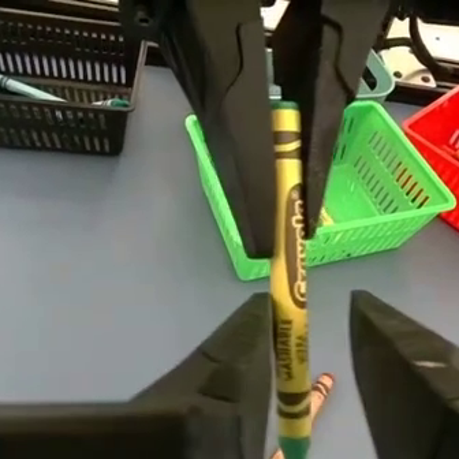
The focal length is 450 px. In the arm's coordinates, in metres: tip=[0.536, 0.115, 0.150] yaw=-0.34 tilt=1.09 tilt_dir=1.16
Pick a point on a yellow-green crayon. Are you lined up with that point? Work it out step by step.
Yellow-green crayon: at (288, 234)
Spot straight below the gripper: (310, 318)
Gap right in the image ≈ -0.008 m
Gap up in the image ≈ 0.011 m
Image right, in the arm's axes = (cos(yaw), sin(yaw)) = (cos(-0.34), sin(-0.34)) = (0.943, -0.333)
Image up, in the arm's axes = (-sin(yaw), cos(yaw)) = (0.333, 0.943)
Move = gap right × image right + gap up × image up = -0.008 × (0.943, -0.333) + 0.011 × (0.333, 0.943) = (-0.004, 0.013) m
Goal = tip + move = (0.536, 0.115) + (-0.004, 0.013) = (0.532, 0.128) m
Distance to move = √((-0.004)² + 0.013²) = 0.014 m
Lined up (within 0.02 m)? 0.014 < 0.02, so yes
